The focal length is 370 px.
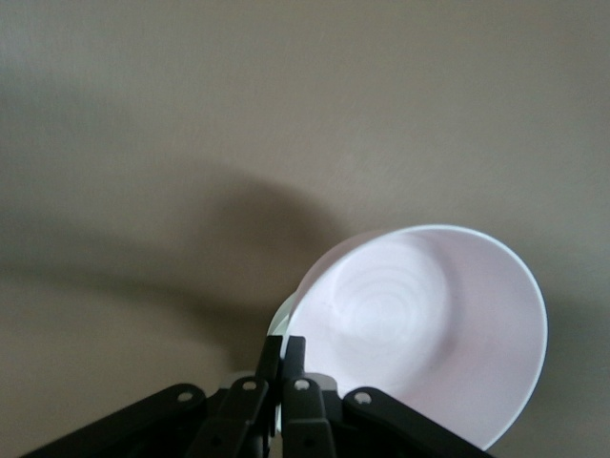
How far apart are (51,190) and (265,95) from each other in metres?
0.136

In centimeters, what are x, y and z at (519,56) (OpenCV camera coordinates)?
(15.3, -12.7, 26.4)

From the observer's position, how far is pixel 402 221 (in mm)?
266

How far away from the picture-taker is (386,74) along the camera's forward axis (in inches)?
9.57

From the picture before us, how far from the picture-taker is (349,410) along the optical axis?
0.353 ft

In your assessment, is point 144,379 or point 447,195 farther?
point 447,195

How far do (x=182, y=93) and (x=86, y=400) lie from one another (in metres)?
0.202

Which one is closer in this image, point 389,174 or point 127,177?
point 127,177

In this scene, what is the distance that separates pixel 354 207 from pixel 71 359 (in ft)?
0.674

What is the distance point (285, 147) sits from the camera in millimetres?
236

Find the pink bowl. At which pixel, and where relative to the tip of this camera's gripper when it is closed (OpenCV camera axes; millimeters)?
[429,329], offset (79, -8, 43)

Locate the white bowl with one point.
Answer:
(278, 322)

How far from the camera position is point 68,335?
0.740ft

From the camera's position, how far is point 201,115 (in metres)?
0.221

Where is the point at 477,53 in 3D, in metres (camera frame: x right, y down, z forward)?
(0.119, -0.125, 0.255)

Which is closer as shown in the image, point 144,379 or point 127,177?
point 127,177

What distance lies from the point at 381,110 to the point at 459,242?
4.50 inches

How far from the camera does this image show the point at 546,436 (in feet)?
1.127

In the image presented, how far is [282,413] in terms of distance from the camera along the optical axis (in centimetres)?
10.0
